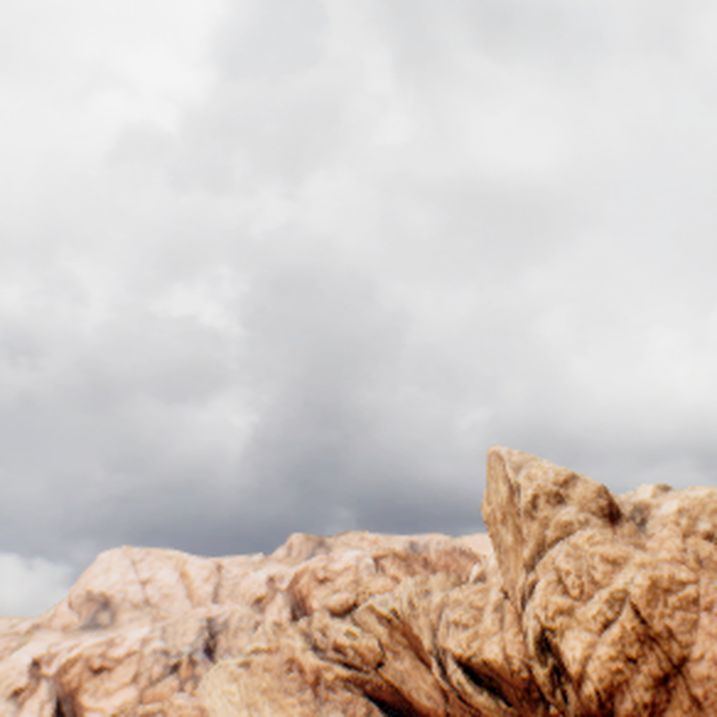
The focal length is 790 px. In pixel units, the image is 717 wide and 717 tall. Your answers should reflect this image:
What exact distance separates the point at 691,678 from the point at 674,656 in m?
1.85

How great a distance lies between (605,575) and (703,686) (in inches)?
404

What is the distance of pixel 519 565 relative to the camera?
8164 centimetres

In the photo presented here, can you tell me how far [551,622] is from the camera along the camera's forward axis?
6774 centimetres

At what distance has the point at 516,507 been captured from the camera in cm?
8061

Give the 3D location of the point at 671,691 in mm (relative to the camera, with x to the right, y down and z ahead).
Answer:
(24210, 24710, 63079)

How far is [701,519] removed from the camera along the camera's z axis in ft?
250

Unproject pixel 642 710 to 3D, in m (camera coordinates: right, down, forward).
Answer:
(21.83, 25.92, 63.07)

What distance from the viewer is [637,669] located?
208 ft

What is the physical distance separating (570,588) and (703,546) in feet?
52.0

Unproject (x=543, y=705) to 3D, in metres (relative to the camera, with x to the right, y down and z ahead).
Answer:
(19.53, 34.30, 85.87)

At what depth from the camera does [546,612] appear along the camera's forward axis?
68058mm

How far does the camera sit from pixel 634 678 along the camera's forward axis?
2499 inches

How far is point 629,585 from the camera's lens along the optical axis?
67.4 m

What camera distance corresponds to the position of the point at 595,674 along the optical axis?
2522 inches
